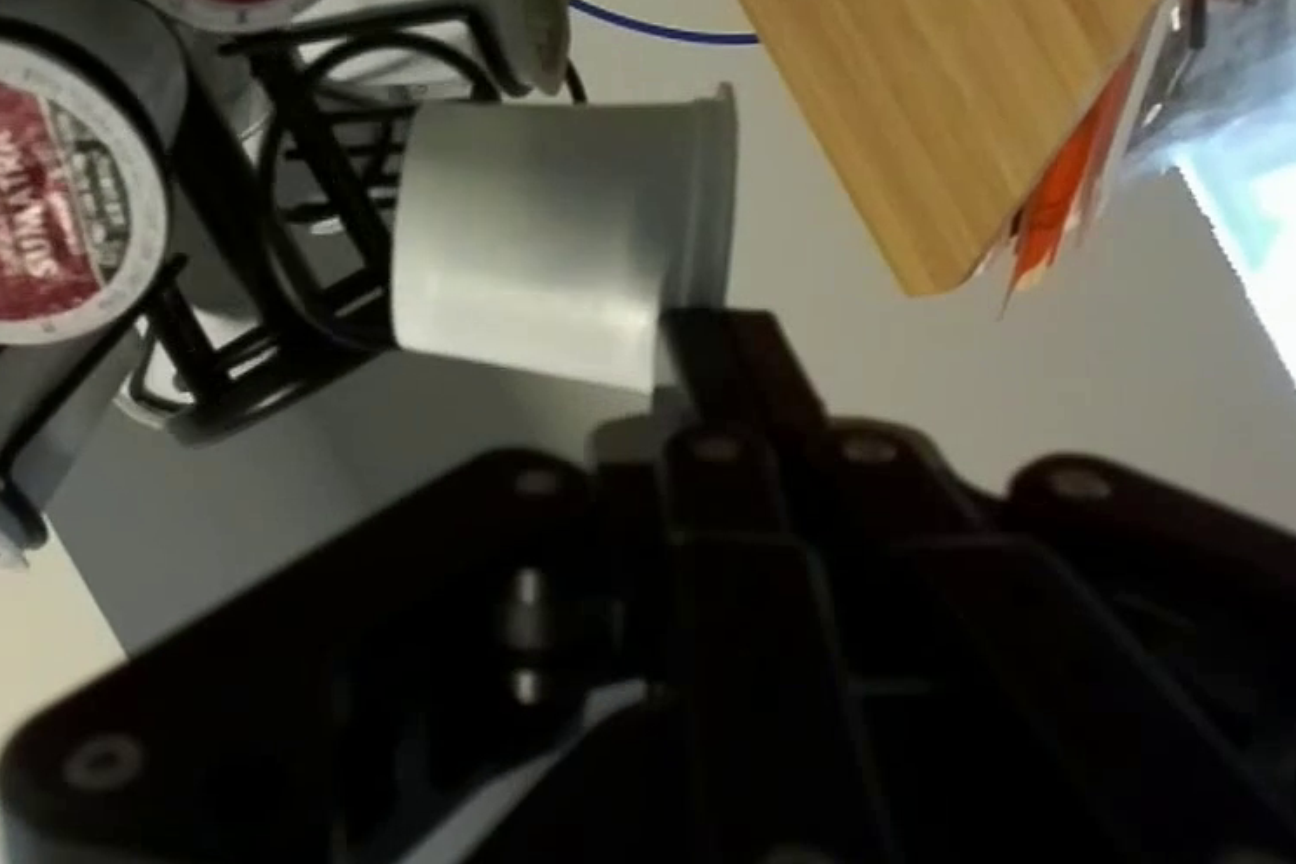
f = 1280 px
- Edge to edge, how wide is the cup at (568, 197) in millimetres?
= 47
